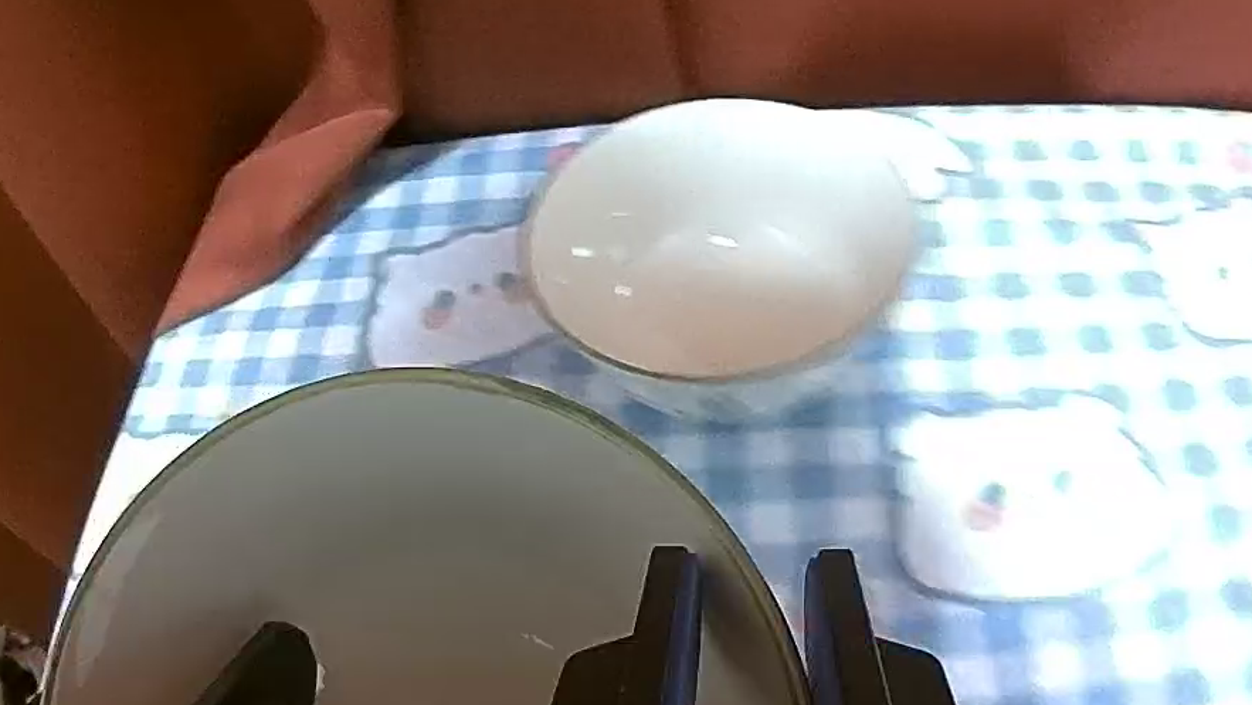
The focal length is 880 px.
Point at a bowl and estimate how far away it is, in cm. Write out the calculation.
Location: (716, 251)
Edges: (610, 370), (838, 113)
Apparent size = sqrt((838 - 610)^2 + (370 - 113)^2) = 344 px
Actual size: about 12.0 cm
Distance from the camera = focal length * actual size / apparent size = 880 * 12.0 / 344 = 30.7 cm
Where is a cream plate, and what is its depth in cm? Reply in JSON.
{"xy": [448, 526], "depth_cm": 14.2}
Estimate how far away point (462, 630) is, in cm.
14.5
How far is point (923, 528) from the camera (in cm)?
28.1
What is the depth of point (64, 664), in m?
0.10
